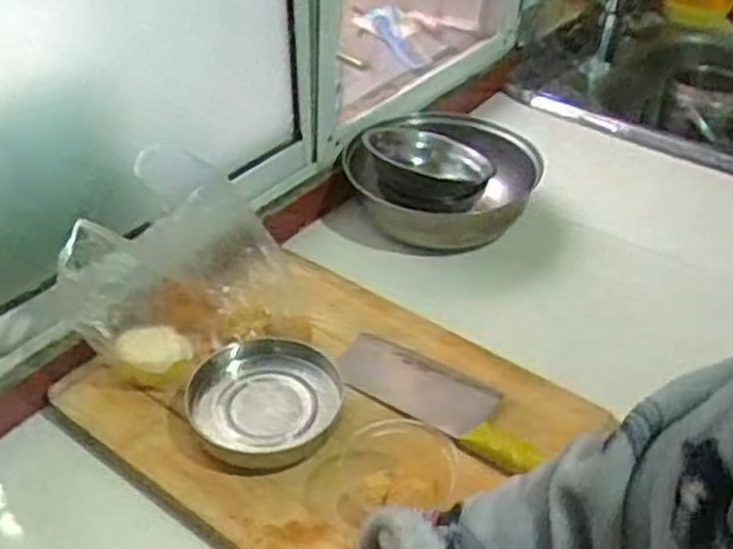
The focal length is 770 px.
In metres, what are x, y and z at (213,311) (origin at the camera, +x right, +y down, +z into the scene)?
(-0.160, 0.039, 0.813)

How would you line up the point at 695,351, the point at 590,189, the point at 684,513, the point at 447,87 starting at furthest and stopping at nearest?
the point at 447,87 → the point at 590,189 → the point at 695,351 → the point at 684,513

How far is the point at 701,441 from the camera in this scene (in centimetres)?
32.0

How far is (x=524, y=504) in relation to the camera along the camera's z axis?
1.213 feet

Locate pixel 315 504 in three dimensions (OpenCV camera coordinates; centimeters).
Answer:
(-4.6, 20.5, 68.7)

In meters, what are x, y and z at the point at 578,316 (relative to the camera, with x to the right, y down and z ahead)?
(0.256, 0.051, 0.924)

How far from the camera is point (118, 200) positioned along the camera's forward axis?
0.772 metres

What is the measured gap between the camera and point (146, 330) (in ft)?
2.529

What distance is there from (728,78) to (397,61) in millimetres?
512

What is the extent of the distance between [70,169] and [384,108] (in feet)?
1.899

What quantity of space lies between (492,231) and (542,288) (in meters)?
0.104

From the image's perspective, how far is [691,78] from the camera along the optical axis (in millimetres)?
1235

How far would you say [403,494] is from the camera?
641mm

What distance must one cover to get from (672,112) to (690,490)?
1114mm

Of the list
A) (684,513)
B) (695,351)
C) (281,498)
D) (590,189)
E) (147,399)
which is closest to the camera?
(684,513)

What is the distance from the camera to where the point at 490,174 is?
3.433 ft

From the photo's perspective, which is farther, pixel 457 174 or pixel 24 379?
pixel 457 174

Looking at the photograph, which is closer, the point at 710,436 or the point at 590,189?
the point at 710,436

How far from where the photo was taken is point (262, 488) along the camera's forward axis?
700 millimetres

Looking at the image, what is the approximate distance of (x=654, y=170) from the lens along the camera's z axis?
3.481 feet

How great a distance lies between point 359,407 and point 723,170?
0.677m

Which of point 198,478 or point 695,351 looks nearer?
point 198,478

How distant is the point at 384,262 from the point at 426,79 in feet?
1.355
